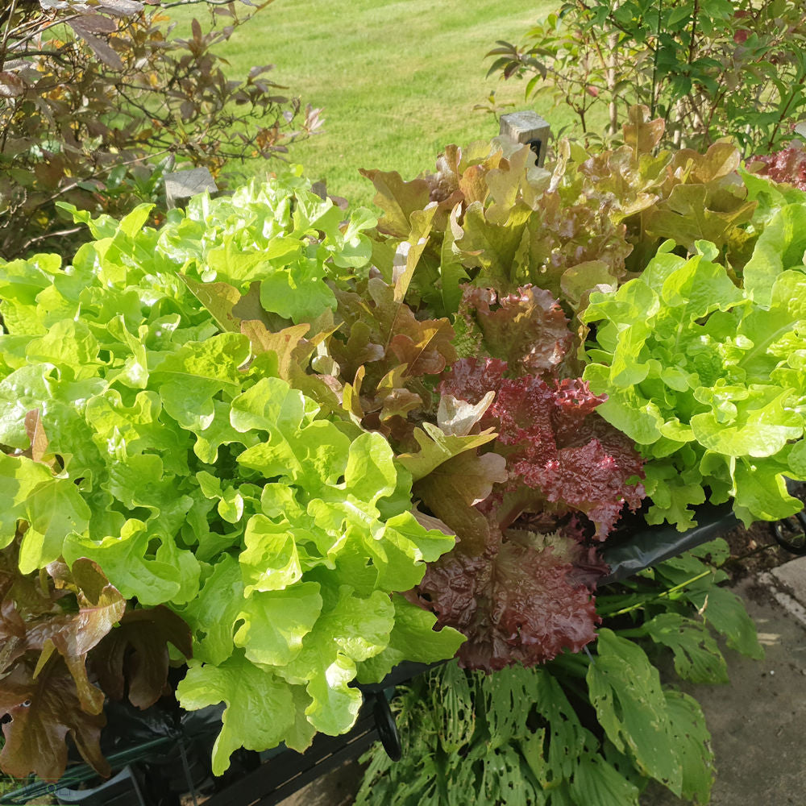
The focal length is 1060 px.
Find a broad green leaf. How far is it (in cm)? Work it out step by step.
Pixel: (634, 708)
Edges: (600, 630), (675, 793)
Span in the image = √((675 - 600)² + (793 - 630)²) = 179 px
Physical span ≈ 19.0 cm
Depth = focal length · physical span / span in the image = 1060 · 19.0 / 179 = 112.5 cm
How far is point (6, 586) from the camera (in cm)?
75.2
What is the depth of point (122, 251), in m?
0.87
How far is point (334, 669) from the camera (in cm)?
71.0
